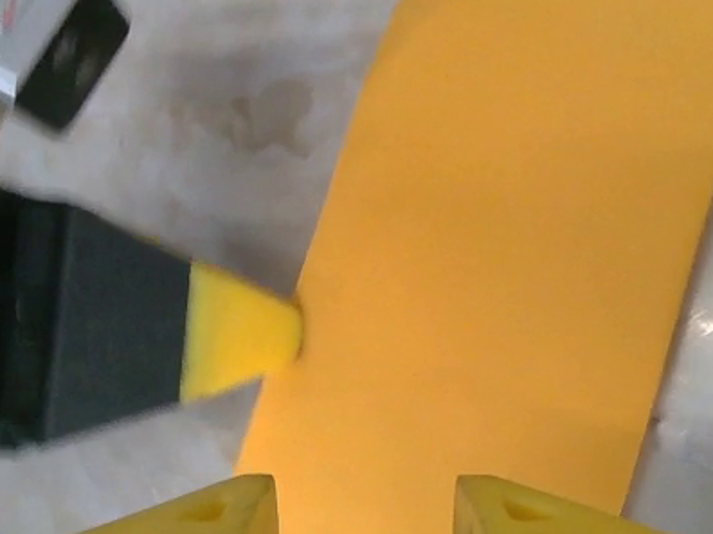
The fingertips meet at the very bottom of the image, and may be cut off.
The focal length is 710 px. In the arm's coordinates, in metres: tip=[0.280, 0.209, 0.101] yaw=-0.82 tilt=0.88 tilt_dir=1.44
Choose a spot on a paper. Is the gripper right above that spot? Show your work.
Paper: at (492, 288)
Where the gripper would land: (604, 450)
Offset right in the picture: about -0.025 m
Offset up in the picture: about 0.040 m
Picture right, in the arm's axes = (cos(yaw), sin(yaw)) = (cos(-0.82), sin(-0.82)) = (0.682, -0.731)
Picture up, in the arm's axes = (-sin(yaw), cos(yaw)) = (0.731, 0.682)
Move = offset right * picture right + offset up * picture up = -0.025 * (0.682, -0.731) + 0.040 * (0.731, 0.682) = (0.012, 0.046) m
Goal = tip + move = (0.280, 0.209) + (0.012, 0.046) = (0.292, 0.255) m
Distance to move = sqrt(0.012^2 + 0.046^2) = 0.048 m
Lined up (within 0.02 m)? 0.048 >= 0.02, so no
